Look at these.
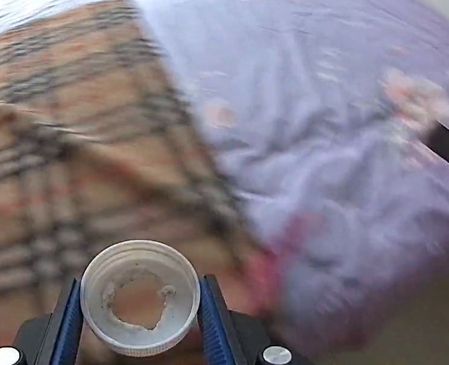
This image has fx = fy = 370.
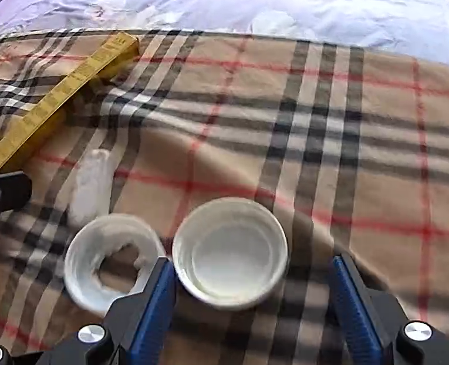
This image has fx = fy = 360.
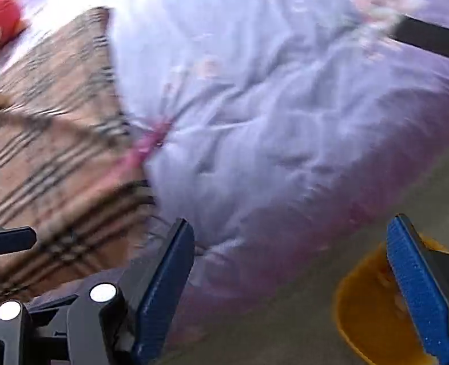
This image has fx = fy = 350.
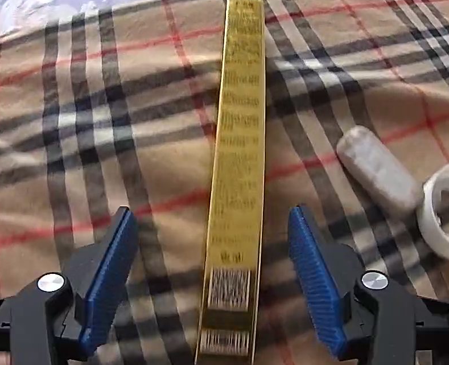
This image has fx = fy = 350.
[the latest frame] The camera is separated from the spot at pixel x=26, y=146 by 139 millimetres.
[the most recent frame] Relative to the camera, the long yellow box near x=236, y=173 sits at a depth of 121 millimetres.
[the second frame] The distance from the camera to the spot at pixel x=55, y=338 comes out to 125 millimetres.
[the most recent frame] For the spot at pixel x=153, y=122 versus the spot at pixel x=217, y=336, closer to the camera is the spot at pixel x=217, y=336.
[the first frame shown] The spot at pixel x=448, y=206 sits 517 millimetres from the camera.
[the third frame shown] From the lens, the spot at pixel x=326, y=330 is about 838 millimetres away.
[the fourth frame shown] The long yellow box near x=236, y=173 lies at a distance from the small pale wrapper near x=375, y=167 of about 57 millimetres.
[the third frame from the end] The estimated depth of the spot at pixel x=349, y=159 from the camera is 151 millimetres.
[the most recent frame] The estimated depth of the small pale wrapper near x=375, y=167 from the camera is 130 millimetres.
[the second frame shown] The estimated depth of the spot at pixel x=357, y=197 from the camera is 141 millimetres.
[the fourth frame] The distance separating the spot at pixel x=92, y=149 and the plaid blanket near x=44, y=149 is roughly 23 millimetres.
